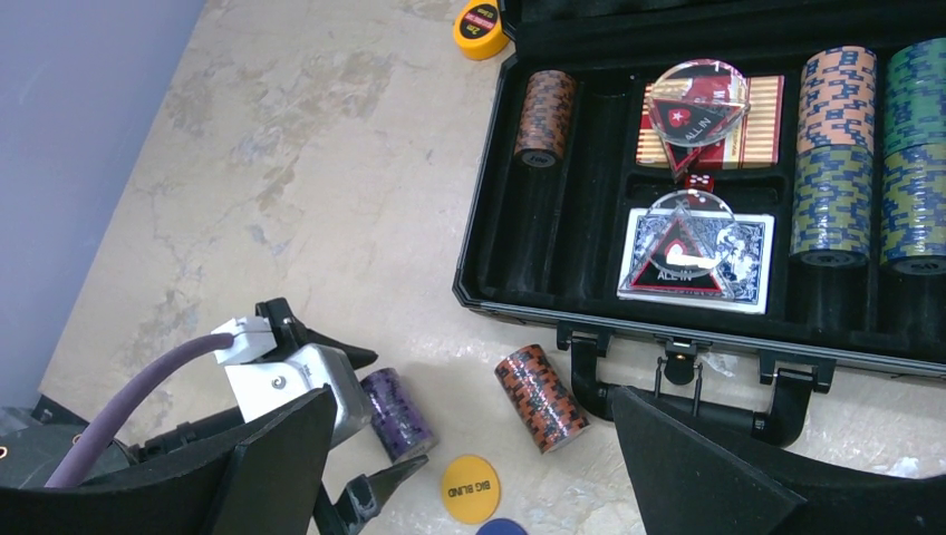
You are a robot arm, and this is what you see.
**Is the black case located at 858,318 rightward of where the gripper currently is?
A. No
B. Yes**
B

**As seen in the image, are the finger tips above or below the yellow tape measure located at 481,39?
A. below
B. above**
A

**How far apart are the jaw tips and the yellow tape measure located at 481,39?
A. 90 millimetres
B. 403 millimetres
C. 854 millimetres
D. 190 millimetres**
B

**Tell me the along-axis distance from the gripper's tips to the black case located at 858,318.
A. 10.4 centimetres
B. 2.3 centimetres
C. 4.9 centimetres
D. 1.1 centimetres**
A

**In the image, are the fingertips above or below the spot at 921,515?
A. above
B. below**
A

